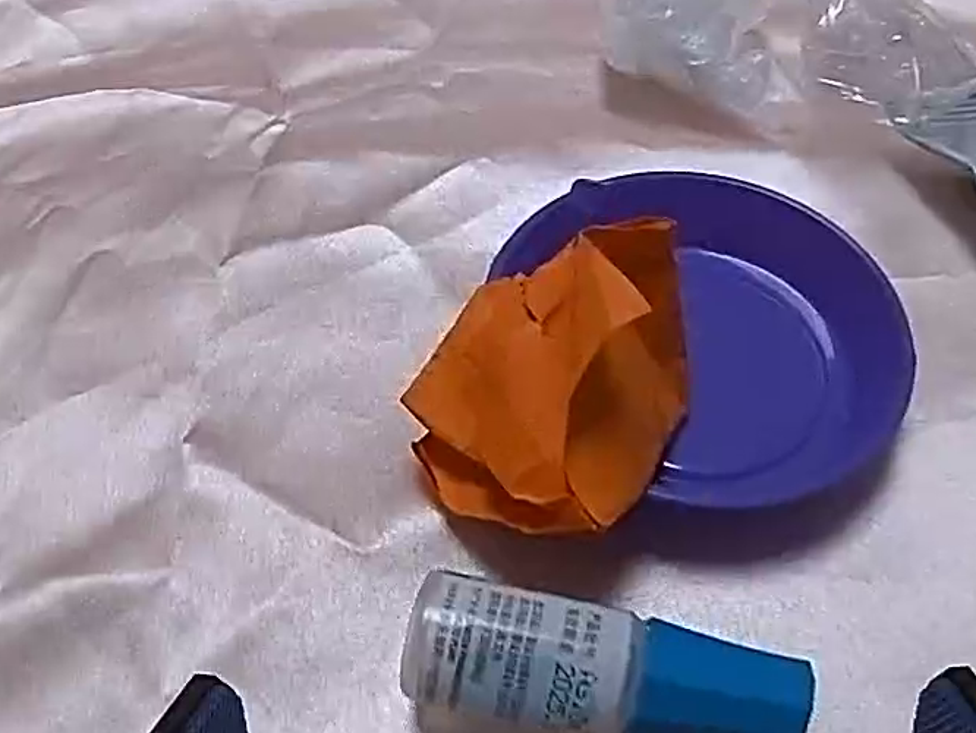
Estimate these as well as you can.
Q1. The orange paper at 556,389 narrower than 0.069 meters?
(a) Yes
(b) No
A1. a

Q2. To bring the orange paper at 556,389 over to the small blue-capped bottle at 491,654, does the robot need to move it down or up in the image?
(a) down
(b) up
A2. a

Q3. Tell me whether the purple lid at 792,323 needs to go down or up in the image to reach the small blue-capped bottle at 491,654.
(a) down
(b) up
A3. a

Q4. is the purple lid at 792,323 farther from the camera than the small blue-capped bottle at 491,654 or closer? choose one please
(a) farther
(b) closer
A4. a

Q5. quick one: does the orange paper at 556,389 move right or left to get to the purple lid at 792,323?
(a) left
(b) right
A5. b

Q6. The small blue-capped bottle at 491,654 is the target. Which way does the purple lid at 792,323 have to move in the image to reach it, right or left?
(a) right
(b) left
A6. b

